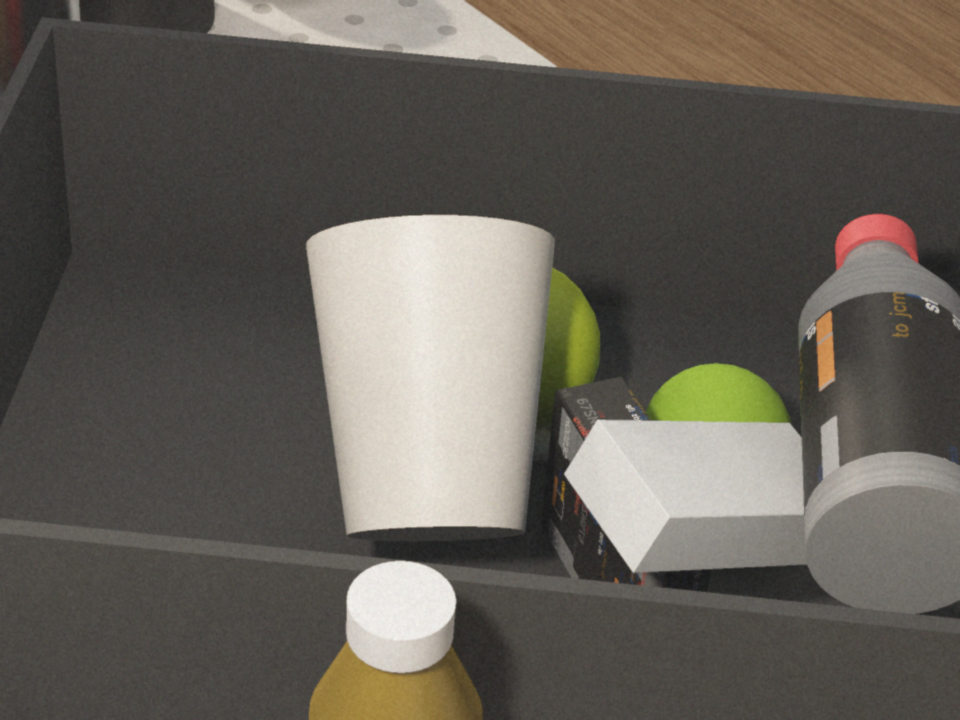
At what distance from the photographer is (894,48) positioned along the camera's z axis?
2943 mm

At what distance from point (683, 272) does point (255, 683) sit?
12.87 inches

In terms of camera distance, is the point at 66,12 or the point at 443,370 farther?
the point at 66,12

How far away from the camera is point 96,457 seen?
2.709ft

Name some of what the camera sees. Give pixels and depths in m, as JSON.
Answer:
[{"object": "block", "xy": [695, 492], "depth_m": 0.674}]

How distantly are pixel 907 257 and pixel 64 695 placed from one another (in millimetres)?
333

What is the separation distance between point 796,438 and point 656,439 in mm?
69

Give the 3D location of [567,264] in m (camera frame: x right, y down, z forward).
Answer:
(0.039, -0.042, 0.908)

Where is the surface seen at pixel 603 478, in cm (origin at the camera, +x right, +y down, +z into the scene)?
(4.1, 3.9, 68.0)

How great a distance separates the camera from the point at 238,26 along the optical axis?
3.608 feet

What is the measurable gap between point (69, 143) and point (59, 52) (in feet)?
0.149

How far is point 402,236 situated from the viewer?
70.9 centimetres

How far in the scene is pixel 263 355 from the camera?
881mm

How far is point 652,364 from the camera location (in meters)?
0.891

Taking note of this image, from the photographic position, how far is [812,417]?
689mm

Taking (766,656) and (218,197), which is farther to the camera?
(218,197)

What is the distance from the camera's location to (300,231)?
35.83 inches

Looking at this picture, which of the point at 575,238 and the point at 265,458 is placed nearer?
the point at 265,458
